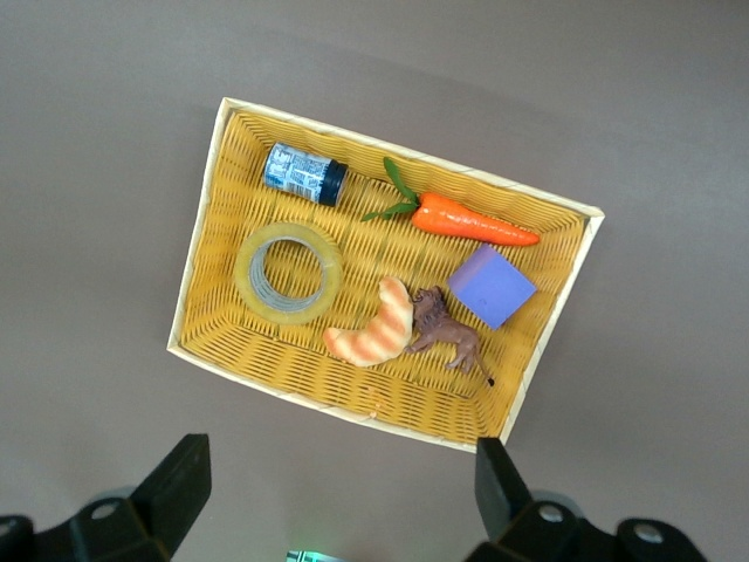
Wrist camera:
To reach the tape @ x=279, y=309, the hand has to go left.
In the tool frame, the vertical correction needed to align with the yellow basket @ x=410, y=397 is 118 mm down.
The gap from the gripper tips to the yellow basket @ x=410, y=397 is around 382 mm.
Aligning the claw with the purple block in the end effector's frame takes 126 mm to the right and 24 mm up.
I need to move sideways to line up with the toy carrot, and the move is 77 mm to the right.
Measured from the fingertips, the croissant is 346 mm away.
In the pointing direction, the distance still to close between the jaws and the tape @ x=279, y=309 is 330 mm.
